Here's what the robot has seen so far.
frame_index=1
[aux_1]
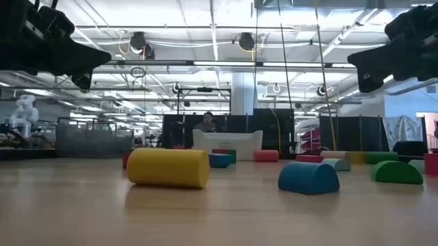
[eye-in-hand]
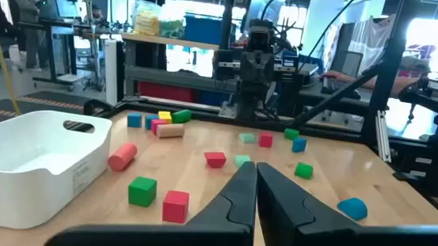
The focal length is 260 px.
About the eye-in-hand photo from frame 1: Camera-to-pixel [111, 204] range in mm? ~365 mm
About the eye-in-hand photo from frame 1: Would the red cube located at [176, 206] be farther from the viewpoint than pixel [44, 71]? no
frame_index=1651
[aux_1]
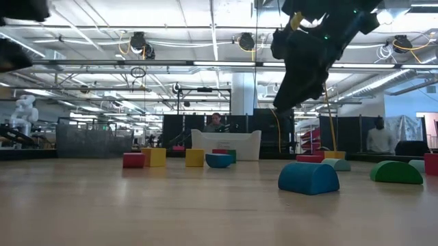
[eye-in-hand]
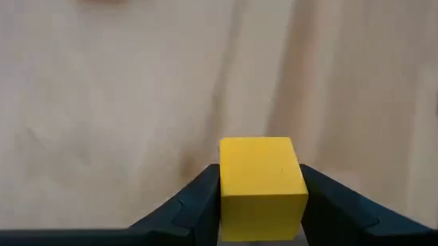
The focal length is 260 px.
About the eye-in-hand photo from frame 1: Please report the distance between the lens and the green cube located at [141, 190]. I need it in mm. ~362 mm
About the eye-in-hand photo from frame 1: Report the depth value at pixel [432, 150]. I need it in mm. ~679 mm
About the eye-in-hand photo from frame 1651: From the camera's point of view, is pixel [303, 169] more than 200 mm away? no
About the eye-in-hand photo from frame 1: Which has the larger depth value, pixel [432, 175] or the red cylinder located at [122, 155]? pixel [432, 175]
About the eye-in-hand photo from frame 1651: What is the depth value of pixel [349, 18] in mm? ~232 mm
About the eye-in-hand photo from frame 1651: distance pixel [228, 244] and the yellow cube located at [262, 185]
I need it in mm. ~126 mm
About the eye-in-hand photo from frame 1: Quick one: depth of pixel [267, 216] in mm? ~86 mm
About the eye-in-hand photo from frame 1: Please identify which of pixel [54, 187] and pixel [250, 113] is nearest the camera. pixel [54, 187]
